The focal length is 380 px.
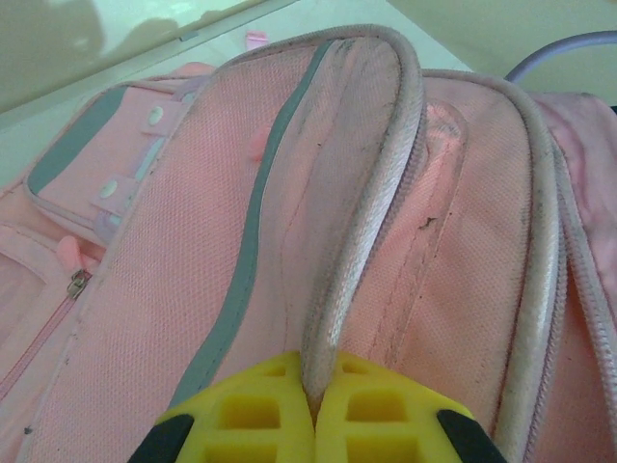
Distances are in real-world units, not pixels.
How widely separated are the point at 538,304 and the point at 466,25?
58.6 centimetres

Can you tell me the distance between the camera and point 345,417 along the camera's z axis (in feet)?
0.206

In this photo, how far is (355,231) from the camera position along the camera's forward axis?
0.080m

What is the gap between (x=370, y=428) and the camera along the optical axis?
59 millimetres

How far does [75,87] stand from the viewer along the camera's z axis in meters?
0.387

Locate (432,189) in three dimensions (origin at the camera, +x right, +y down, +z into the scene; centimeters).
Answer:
(3.7, -1.2, 11.4)

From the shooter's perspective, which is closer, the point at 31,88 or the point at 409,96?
the point at 409,96

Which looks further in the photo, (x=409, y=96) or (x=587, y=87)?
(x=587, y=87)

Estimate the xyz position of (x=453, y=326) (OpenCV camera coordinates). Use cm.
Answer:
(3.8, 2.6, 9.9)

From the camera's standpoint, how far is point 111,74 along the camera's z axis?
1.328ft

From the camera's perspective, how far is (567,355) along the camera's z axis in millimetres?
102

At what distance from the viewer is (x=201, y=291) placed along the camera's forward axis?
14.1 cm

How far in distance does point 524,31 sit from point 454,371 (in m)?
0.565

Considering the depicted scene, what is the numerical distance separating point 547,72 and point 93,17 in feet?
1.828

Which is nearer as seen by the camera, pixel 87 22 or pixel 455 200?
pixel 455 200

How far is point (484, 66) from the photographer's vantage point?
544 mm

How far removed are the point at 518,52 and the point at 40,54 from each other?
1.898 ft

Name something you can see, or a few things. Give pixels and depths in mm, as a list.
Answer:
- backpack (193, 241): 148 mm
